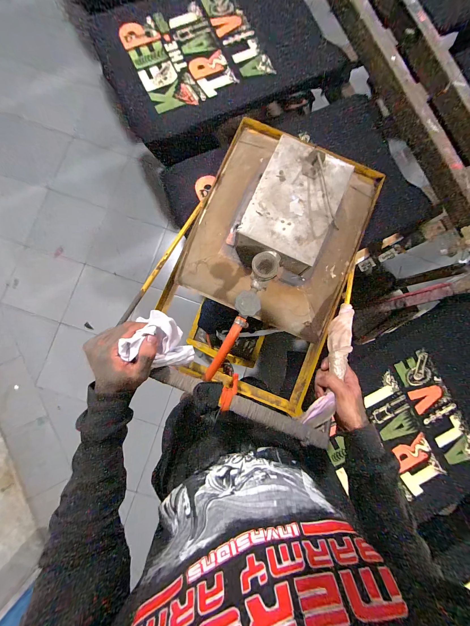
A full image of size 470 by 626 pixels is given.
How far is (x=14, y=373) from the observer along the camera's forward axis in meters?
1.322

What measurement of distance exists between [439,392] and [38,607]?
2.513 ft

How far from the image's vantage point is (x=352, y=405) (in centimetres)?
35.3

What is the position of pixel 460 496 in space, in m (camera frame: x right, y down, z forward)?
(0.562, 0.456, 0.565)

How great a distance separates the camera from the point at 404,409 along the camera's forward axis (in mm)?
546

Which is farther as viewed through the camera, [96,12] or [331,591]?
[96,12]

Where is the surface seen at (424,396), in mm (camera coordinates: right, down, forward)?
(455, 202, 546)

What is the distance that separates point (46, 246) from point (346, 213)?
63.46 inches

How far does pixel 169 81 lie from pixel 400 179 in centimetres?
69.2

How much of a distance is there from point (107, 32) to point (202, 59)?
0.802 ft

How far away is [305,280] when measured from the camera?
0.439 m

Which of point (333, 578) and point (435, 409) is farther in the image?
point (435, 409)

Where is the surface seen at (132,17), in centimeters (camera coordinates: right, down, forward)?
(-26.4, -75.7, 58.2)

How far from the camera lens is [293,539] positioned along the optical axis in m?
0.212

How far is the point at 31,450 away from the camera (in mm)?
1320

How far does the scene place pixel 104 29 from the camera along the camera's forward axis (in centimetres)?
57.4

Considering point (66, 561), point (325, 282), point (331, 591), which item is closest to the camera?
point (331, 591)

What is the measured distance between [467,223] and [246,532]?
0.808m

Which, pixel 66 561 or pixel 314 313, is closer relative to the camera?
pixel 66 561

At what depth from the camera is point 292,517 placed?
9.34 inches

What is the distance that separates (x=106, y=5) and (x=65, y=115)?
3.759 ft

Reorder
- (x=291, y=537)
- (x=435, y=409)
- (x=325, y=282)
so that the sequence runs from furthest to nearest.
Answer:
1. (x=435, y=409)
2. (x=325, y=282)
3. (x=291, y=537)

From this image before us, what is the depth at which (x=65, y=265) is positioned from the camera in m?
1.386
